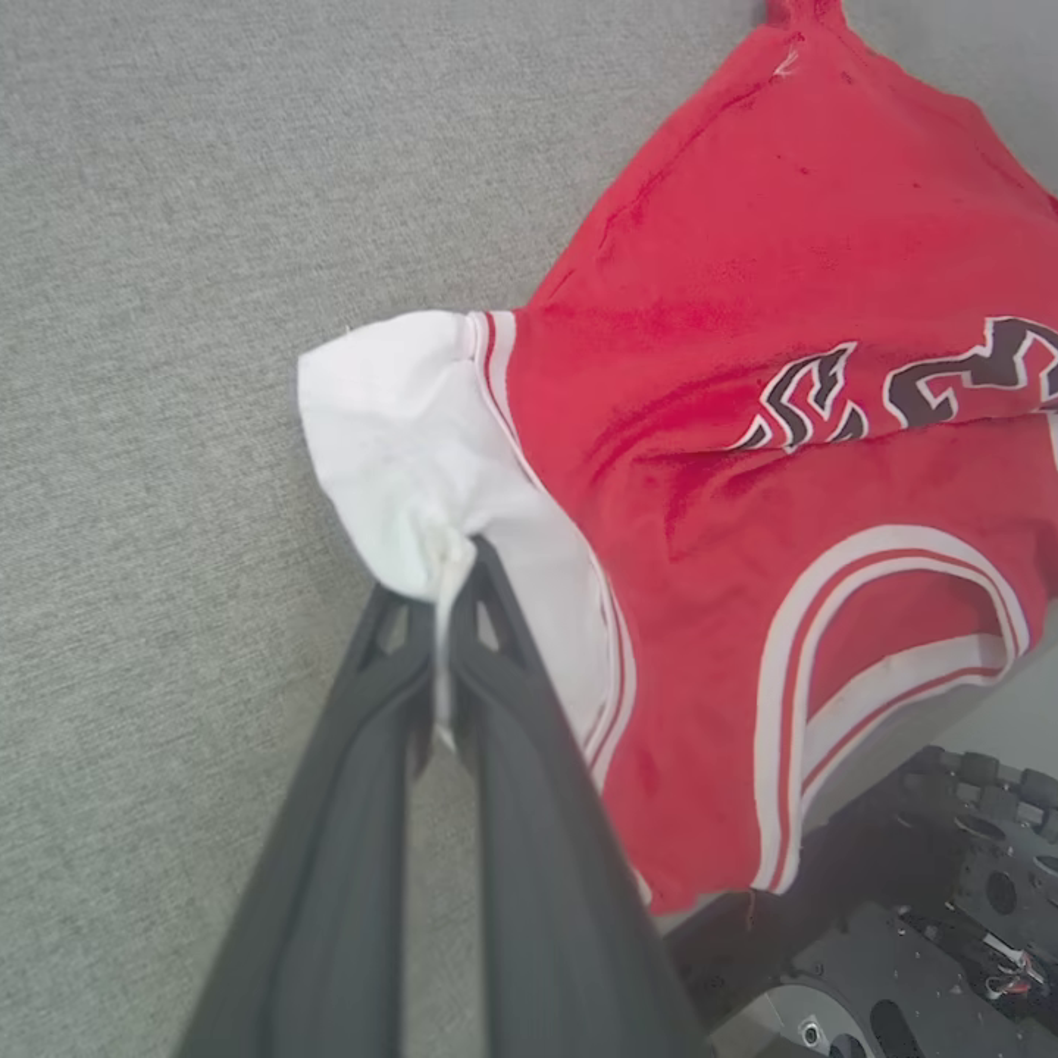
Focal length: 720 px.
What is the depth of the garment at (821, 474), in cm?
26.9
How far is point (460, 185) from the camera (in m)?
0.250
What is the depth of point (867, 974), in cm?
42.3
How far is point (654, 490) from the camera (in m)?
0.222
